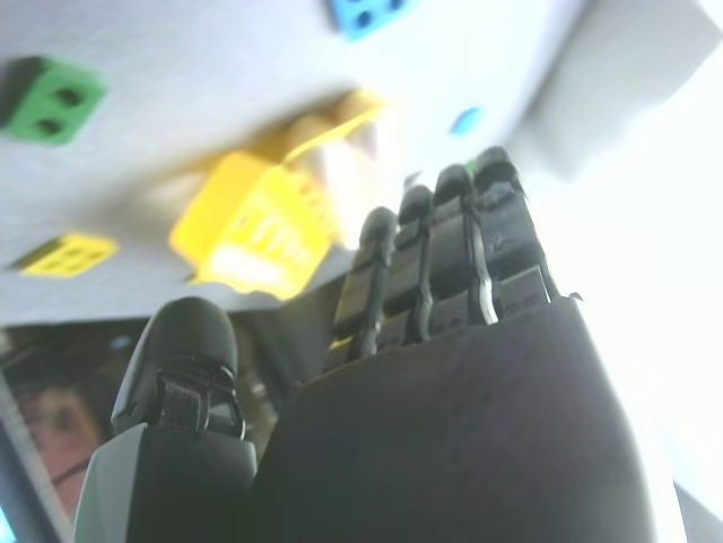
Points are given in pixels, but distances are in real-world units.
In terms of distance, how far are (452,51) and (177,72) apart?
0.642 feet

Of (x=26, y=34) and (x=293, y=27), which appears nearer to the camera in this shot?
(x=26, y=34)

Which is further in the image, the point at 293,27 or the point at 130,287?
the point at 130,287

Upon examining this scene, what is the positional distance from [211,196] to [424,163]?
275 millimetres

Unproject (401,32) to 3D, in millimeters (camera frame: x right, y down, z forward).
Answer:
(9, -160, 231)

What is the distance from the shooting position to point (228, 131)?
228 mm

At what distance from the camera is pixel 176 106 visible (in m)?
0.191

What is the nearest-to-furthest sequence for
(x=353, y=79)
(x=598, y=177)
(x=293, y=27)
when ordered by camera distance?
(x=293, y=27), (x=353, y=79), (x=598, y=177)

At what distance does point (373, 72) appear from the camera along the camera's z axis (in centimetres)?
25.0

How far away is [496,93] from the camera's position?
38.0 cm

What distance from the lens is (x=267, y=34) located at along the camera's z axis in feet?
0.597

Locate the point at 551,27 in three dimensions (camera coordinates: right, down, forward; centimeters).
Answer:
(14.6, -23.1, 32.5)

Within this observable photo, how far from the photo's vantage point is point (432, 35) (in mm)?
249

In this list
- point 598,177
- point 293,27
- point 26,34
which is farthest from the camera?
point 598,177

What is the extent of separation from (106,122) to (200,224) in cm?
7.1

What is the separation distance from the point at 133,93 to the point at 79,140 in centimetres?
3.7

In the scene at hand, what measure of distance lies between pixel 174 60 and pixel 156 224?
0.475 ft

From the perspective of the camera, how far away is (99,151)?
7.48 inches

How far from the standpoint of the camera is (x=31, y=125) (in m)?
0.150

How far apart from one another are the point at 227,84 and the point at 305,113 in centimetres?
6.2

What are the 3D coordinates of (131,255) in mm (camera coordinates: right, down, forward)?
(-205, -27, 298)

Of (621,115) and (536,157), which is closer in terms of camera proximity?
(621,115)

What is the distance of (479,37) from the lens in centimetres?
28.1
